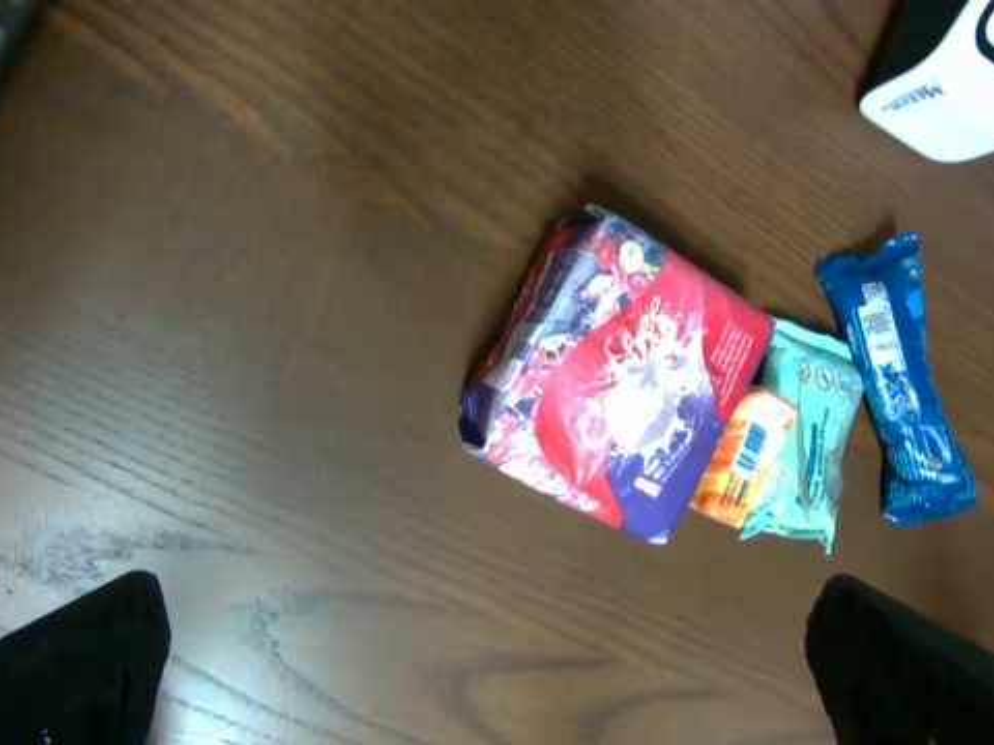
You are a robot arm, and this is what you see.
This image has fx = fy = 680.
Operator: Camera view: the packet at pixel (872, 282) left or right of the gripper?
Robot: Right.
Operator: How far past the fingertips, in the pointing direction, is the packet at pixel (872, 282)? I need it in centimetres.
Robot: 30.6cm.
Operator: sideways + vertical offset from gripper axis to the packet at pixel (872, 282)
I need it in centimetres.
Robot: Right 22.9cm, down 5.2cm.
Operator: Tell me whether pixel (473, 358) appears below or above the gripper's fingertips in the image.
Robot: Above.
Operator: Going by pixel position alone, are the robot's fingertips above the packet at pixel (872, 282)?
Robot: No.
